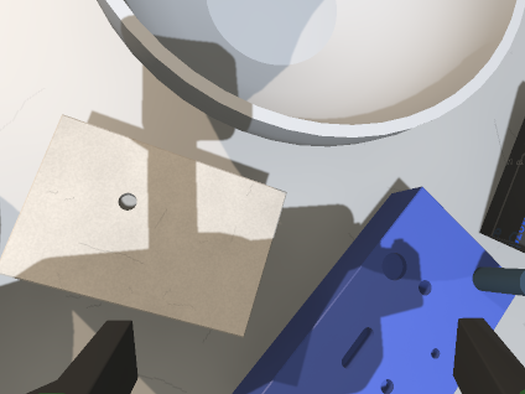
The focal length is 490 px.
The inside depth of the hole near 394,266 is 0.3cm.
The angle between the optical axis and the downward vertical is 15°.
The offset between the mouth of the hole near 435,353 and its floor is 0.6cm.
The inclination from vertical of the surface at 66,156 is 90°.
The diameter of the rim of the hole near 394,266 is 1.2cm.
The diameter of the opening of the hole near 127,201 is 0.6cm.
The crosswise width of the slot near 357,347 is 0.5cm.
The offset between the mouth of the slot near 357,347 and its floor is 0.6cm.
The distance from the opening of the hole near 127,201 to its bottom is 0.7cm.
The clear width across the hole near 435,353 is 0.4cm.
